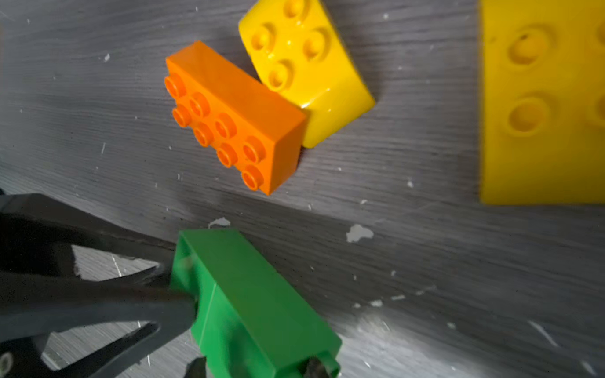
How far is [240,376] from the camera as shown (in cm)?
9.4

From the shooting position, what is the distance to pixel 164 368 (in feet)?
0.62

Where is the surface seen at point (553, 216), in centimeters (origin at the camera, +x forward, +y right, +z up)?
(10.4, 7.7, -0.9)

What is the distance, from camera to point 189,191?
0.543ft

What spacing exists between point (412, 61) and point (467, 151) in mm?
35

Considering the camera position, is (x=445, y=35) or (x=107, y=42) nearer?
(x=445, y=35)

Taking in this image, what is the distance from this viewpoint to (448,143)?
0.11 meters

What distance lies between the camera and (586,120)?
0.08 metres

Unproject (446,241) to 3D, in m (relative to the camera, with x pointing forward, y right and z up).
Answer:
(0.116, 0.051, -0.018)

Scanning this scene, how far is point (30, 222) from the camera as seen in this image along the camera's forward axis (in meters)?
0.11

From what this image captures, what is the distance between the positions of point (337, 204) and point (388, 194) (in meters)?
0.02

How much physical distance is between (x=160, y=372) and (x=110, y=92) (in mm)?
186

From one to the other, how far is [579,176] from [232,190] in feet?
0.41

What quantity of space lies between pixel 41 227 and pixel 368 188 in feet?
0.46

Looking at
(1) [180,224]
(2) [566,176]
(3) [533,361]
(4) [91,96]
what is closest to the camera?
(2) [566,176]

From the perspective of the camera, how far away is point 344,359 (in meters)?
0.14

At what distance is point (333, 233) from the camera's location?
13.3 centimetres

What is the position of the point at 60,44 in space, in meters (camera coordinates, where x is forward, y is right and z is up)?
(0.206, -0.185, 0.104)

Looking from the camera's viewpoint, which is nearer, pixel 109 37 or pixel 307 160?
pixel 307 160

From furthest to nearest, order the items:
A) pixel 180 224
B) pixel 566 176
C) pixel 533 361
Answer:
1. pixel 180 224
2. pixel 533 361
3. pixel 566 176

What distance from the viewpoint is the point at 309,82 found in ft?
0.36

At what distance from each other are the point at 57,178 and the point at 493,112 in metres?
0.29
